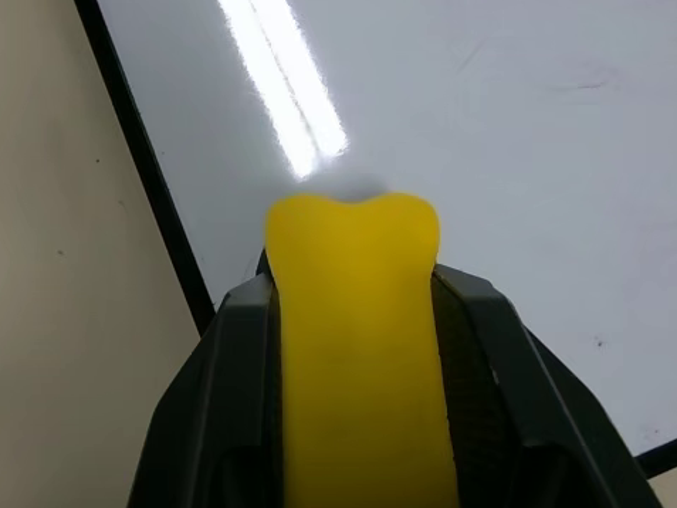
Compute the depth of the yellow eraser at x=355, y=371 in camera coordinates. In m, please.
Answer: 0.083
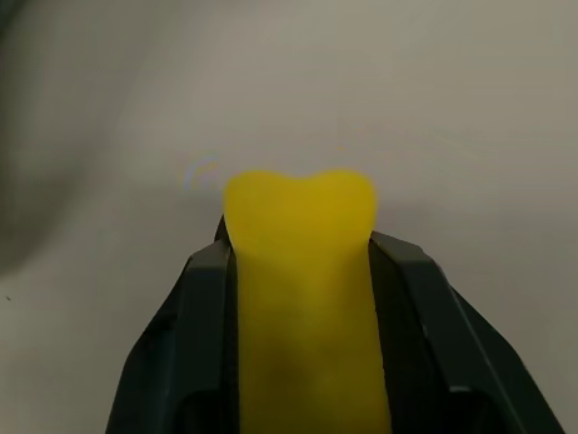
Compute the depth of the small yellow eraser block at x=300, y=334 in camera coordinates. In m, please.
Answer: 0.086
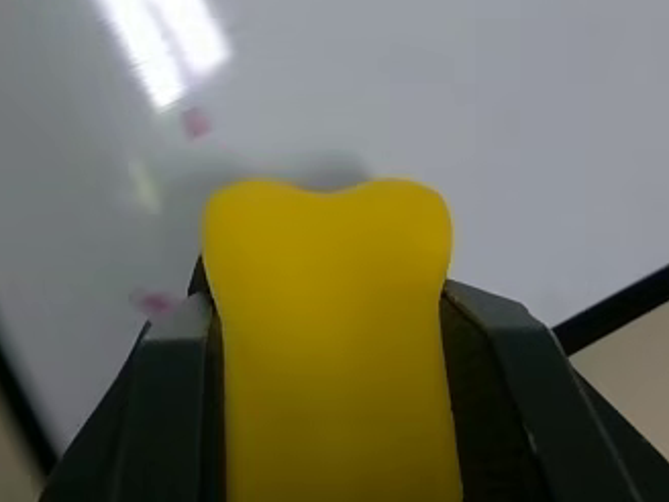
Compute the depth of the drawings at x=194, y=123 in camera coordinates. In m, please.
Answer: 0.112
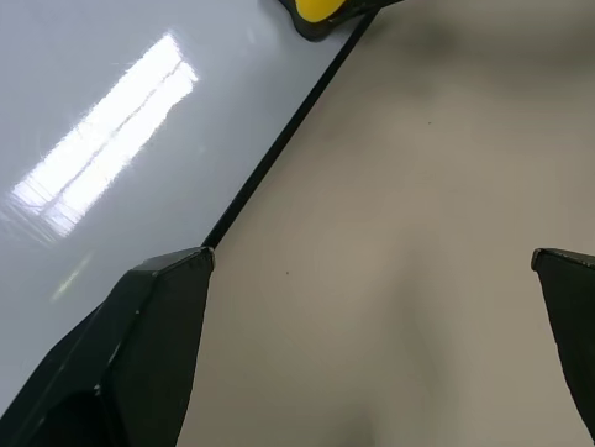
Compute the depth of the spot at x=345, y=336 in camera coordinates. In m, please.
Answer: 0.158
